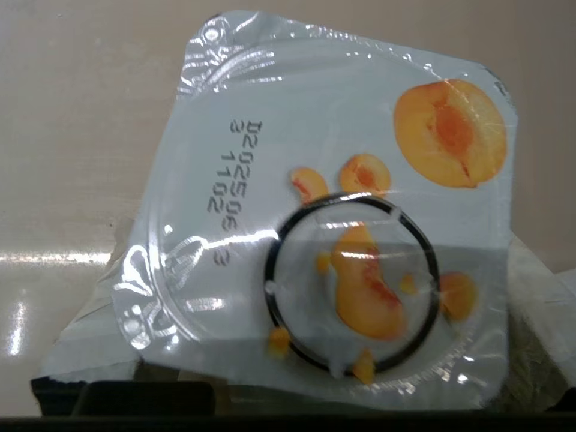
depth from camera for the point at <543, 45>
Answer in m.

0.152 metres, roughly.

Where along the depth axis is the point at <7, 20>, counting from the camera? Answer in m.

0.145 metres, roughly.

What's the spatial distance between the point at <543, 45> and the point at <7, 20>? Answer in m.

roughly 0.205 metres

